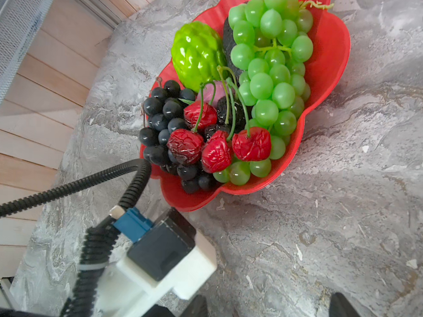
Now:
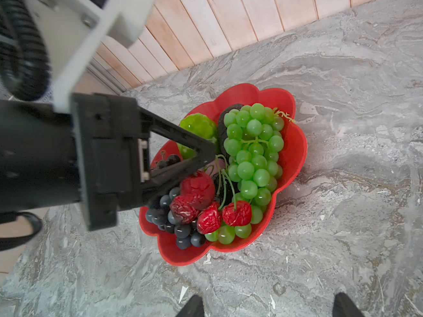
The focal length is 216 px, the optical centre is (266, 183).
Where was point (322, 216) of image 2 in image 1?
[365, 148]
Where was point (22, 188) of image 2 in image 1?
moved
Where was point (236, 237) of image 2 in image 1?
[252, 176]
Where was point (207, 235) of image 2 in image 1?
[216, 174]
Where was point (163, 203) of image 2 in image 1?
[162, 139]
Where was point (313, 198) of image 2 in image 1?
[353, 125]
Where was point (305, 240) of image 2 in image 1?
[341, 179]
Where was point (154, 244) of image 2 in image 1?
[159, 188]
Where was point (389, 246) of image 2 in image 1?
out of view
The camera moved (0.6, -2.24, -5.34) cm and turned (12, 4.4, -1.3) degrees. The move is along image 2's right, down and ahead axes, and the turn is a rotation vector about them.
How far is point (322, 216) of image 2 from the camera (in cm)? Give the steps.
Same point in image 1: (365, 148)
Lens distortion: small
With the camera's turn undone = (365, 148) rotated by (-12, -4.4, 1.3) degrees = (345, 196)
Parallax in x = 345 - 322 = 23 px
Pixels from centre = 345 - 266 = 79 px
Depth = (focal length * move right - pixels from centre * move ahead) / parallax = (216 * 0.6 - 79 * (-5.34)) / 23 = (129.6 - (-421.86)) / 23 = 551.46 / 23 = 24.0 cm
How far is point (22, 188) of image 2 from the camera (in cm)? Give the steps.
Same point in image 1: it moved, so can't triangulate
Depth by eye: about 10.7 cm
